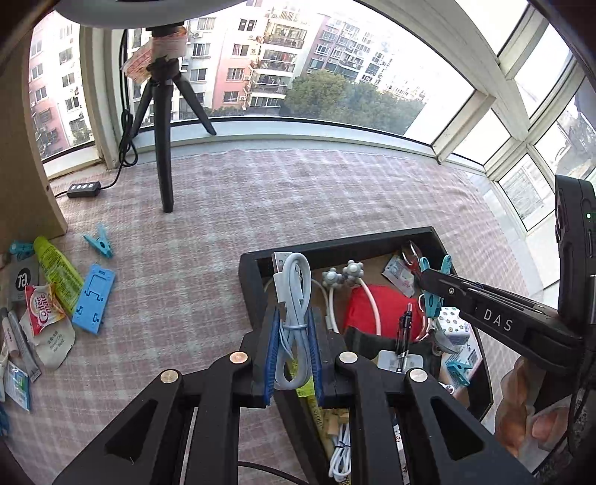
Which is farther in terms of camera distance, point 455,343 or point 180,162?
point 180,162

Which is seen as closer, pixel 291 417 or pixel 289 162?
pixel 291 417

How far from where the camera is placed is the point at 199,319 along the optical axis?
0.219m

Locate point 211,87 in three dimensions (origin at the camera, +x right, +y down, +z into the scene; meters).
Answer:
(-0.137, -0.272, 0.286)

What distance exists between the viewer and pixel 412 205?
435mm

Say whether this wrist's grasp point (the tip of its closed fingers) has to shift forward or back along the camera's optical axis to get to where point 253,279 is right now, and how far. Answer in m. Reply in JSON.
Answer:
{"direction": "forward", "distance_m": 0.078}

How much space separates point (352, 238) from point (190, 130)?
314 millimetres

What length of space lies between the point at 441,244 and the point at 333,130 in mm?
322

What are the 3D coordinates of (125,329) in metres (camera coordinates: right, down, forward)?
(-0.180, 0.081, 0.184)

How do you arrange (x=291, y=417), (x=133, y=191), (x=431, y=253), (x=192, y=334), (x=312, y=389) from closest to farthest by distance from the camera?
(x=291, y=417) → (x=312, y=389) → (x=192, y=334) → (x=133, y=191) → (x=431, y=253)

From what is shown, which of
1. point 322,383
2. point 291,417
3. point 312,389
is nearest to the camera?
point 322,383

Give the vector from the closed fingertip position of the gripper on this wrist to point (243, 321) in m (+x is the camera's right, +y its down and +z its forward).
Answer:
(-0.055, 0.038, 0.102)

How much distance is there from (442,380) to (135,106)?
0.591 metres

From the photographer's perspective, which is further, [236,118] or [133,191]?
[236,118]

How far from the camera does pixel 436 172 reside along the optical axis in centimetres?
58.4

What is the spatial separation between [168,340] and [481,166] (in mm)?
1475

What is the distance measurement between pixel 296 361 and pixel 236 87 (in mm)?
402

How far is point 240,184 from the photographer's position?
0.318 metres

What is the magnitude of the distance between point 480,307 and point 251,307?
19.3 centimetres

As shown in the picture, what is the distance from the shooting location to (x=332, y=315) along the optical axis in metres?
0.241

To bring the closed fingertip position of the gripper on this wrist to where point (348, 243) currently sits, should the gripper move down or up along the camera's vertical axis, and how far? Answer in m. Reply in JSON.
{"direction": "up", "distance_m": 0.046}

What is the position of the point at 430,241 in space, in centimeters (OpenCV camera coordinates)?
(23.1, -2.0, 34.2)

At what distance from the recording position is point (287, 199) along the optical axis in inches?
13.01

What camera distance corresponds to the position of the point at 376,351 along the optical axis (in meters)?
0.198

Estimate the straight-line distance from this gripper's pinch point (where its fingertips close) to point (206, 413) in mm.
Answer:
86

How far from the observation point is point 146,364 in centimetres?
17.7

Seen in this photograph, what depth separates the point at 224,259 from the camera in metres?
0.259
